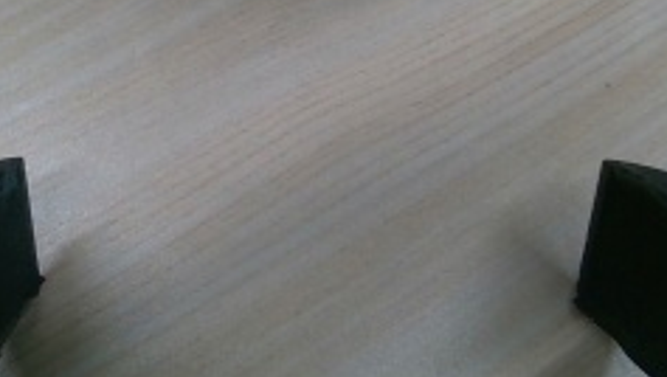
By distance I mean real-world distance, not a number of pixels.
distance between the spot at pixel <274, 4> and the spot at pixel <198, 288>: 6.1 cm
dist the spot at pixel <310, 116> to the spot at pixel <23, 364>: 6.6 cm
the spot at pixel <316, 85> depth estimate: 11.9 cm
the spot at pixel <136, 308> distance from viewpoint: 9.9 cm
the spot at pixel <23, 364> depth value: 9.3 cm
the spot at pixel <198, 288> observed depth: 10.1 cm
depth to the spot at pixel <310, 116>: 11.6 cm
range to the spot at pixel <274, 4>: 12.5 cm
